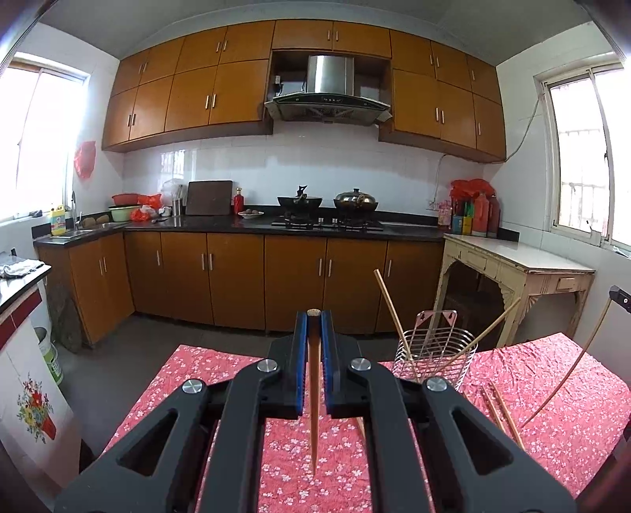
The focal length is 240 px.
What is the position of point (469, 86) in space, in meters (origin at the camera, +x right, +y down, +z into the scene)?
(1.277, -1.402, 1.327)

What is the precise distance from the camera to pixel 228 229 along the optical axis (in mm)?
1406

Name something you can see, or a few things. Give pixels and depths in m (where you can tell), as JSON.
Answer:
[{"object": "red floral tablecloth", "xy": [191, 362], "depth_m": 0.419}, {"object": "chopstick", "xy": [314, 395]}, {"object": "wire utensil holder", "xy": [434, 355]}]

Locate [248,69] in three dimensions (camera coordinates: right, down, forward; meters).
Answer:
(-0.475, -1.338, 1.312)

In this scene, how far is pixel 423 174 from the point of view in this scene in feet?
6.141

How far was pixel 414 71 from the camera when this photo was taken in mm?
1319

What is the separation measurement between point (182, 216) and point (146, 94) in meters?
1.150

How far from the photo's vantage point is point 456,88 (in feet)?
4.397

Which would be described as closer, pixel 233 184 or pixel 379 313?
pixel 379 313

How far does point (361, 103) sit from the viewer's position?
1.339m

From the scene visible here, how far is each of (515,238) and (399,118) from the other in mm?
1293

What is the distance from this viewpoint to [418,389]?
0.208ft

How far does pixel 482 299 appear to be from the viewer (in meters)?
1.220

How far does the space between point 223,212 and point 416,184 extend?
63.82 inches

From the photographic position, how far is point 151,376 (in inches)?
38.32

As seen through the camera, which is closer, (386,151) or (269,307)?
(269,307)

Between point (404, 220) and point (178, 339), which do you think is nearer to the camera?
point (178, 339)

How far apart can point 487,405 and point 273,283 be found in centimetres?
132.3
